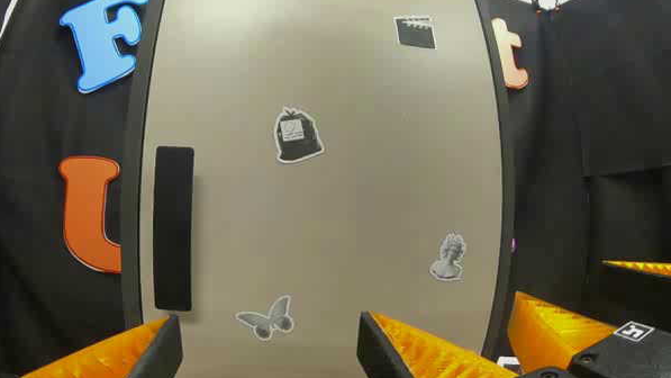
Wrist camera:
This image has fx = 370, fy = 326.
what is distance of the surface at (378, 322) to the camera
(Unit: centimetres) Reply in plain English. The surface at (378, 322) sits 14.5 centimetres from the camera.
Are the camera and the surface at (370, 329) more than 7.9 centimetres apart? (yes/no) Yes.
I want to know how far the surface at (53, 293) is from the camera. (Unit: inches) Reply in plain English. Relative to the camera, the surface at (53, 293) sits at a depth of 23.8 inches.
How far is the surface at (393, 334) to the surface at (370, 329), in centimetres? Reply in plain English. The real-world distance between the surface at (393, 334) and the surface at (370, 329) is approximately 1.2 centimetres.
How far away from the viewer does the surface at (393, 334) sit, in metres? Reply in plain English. Looking through the camera, the surface at (393, 334) is about 0.132 metres away.
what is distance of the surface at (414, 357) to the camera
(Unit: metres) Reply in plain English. From the viewpoint of this photo, the surface at (414, 357) is 0.113 metres away.
